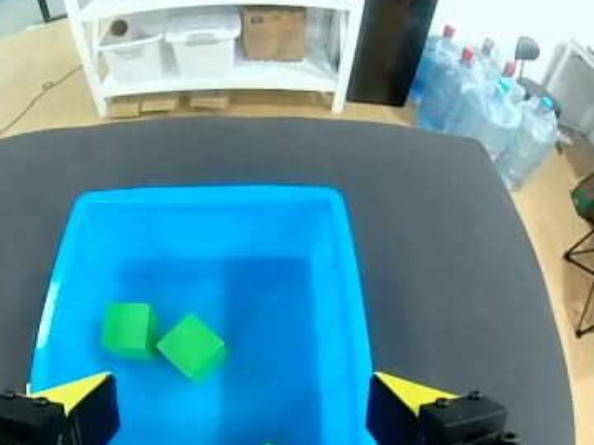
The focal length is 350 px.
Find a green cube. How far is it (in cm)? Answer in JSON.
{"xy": [190, 343], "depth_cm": 19.7}
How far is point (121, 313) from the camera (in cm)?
20.7
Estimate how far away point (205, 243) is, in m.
0.244
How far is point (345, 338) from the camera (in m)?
0.173
